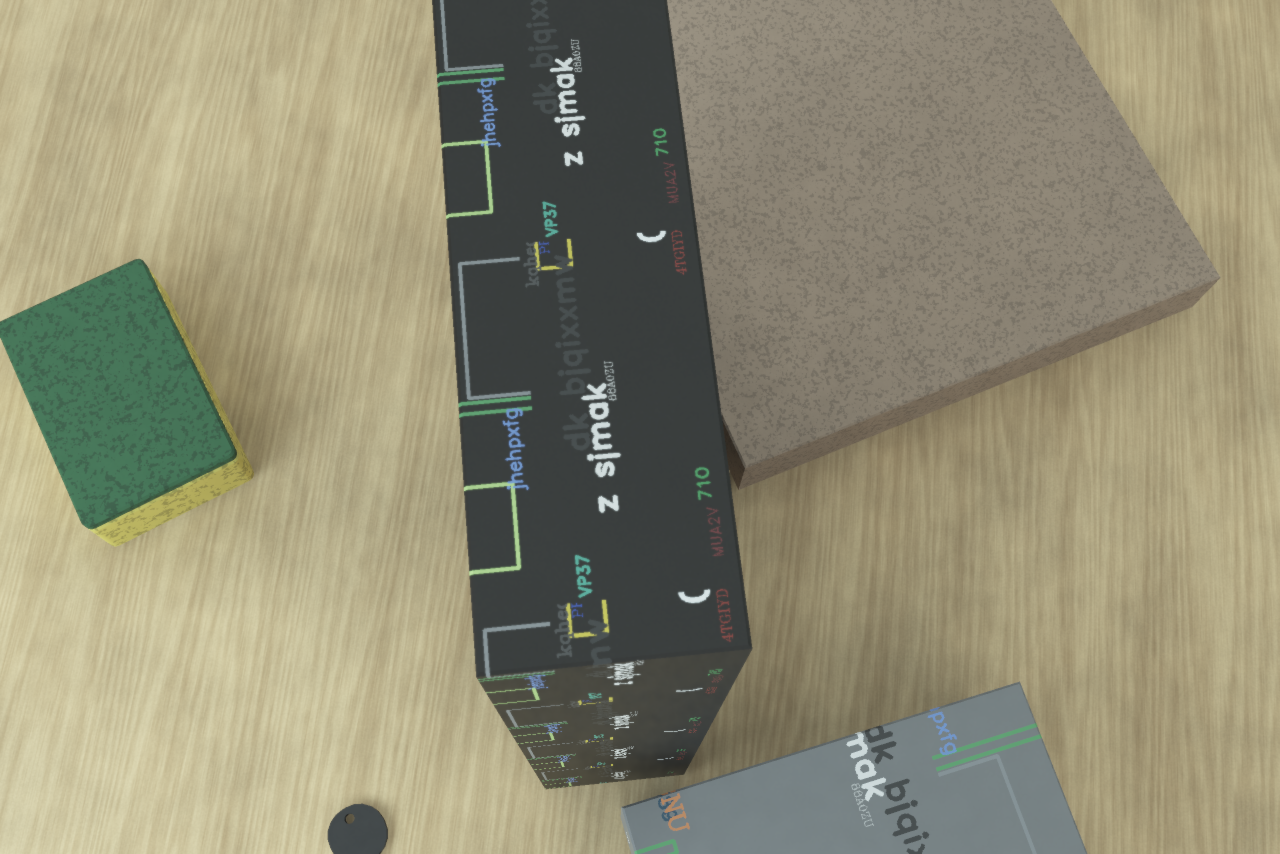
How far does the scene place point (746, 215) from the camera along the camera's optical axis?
1.975ft

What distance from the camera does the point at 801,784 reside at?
493 mm

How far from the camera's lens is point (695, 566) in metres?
0.283

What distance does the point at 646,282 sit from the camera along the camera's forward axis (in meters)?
0.304

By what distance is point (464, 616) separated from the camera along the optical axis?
0.575 meters

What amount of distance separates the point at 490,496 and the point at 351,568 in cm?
31.0

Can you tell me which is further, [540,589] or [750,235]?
[750,235]

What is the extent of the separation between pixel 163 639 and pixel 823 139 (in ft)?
1.175

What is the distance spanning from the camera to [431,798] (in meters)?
0.550

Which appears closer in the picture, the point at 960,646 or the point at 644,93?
the point at 644,93

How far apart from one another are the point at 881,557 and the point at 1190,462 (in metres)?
0.146

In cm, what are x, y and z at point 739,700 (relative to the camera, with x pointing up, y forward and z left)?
(-11.3, 56.5, -4.1)

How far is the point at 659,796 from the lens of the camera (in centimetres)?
49.1

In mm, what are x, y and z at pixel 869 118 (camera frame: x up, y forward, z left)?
(140, 619, -104)

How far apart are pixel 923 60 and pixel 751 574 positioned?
250mm

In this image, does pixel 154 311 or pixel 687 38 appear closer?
pixel 154 311

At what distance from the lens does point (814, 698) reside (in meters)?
0.566
